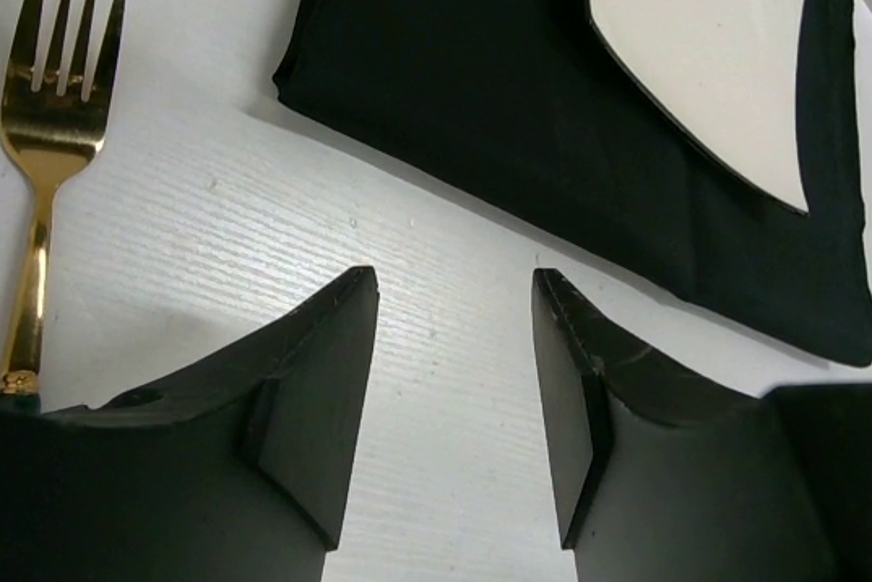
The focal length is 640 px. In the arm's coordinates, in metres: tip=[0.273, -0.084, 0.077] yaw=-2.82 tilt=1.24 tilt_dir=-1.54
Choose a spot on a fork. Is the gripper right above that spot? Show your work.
Fork: pixel (52, 121)
Going straight down, the gripper lands at: (322, 307)
Error right in the picture ≈ -0.081 m
Error up in the picture ≈ 0.043 m
Picture right, in the arm's axes = (cos(yaw), sin(yaw)) = (cos(-2.82), sin(-2.82)) = (-0.949, -0.316)
Picture up, in the arm's axes = (-sin(yaw), cos(yaw)) = (0.316, -0.949)
Move = error right × picture right + error up × picture up = -0.081 × (-0.949, -0.316) + 0.043 × (0.316, -0.949) = (0.090, -0.015) m
Target = tip + move = (0.273, -0.084) + (0.090, -0.015) = (0.363, -0.099) m
Distance to move = √(0.090² + (-0.015)²) = 0.091 m
Lined up (within 0.02 m)? 0.091 ≥ 0.02, so no
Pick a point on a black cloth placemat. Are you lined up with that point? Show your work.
Black cloth placemat: pixel (445, 47)
Going straight down, the gripper lands at: (322, 307)
Error right in the picture ≈ 0.033 m
Error up in the picture ≈ 0.096 m
Picture right, in the arm's axes = (cos(yaw), sin(yaw)) = (cos(-2.82), sin(-2.82)) = (-0.949, -0.316)
Picture up, in the arm's axes = (-sin(yaw), cos(yaw)) = (0.316, -0.949)
Move = error right × picture right + error up × picture up = 0.033 × (-0.949, -0.316) + 0.096 × (0.316, -0.949) = (-0.001, -0.102) m
Target = tip + move = (0.273, -0.084) + (-0.001, -0.102) = (0.272, -0.186) m
Distance to move = √((-0.001)² + (-0.102)²) = 0.102 m
Lined up (within 0.02 m)? 0.102 ≥ 0.02, so no
